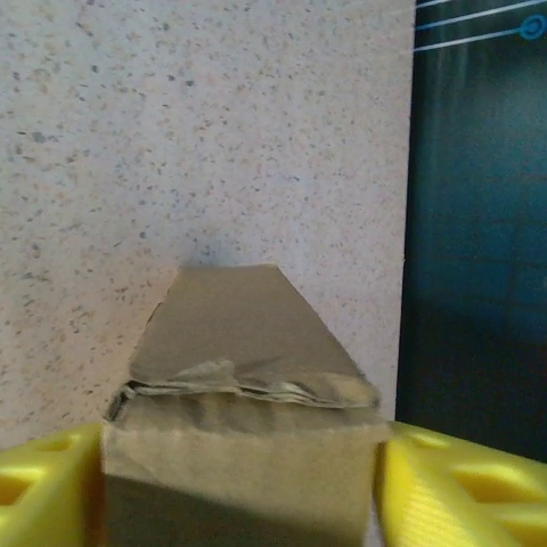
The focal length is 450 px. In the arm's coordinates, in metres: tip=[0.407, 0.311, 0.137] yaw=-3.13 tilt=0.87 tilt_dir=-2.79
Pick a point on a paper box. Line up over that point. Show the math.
Paper box: at (238, 342)
Where the gripper would land: (240, 443)
Offset right in the picture ≈ 0.010 m
Offset up in the picture ≈ 0.018 m
Picture right, in the arm's axes = (cos(yaw), sin(yaw)) = (cos(-3.13), sin(-3.13)) = (-1.000, -0.012)
Picture up, in the arm's axes = (-sin(yaw), cos(yaw)) = (0.012, -1.000)
Move = offset right × picture right + offset up × picture up = 0.010 × (-1.000, -0.012) + 0.018 × (0.012, -1.000) = (-0.010, -0.018) m
Target = tip + move = (0.407, 0.311) + (-0.010, -0.018) = (0.397, 0.293) m
Length of the move = √((-0.010)² + (-0.018)²) = 0.021 m
Lined up before the move (within 0.02 m)? 0.021 ≥ 0.02, so no
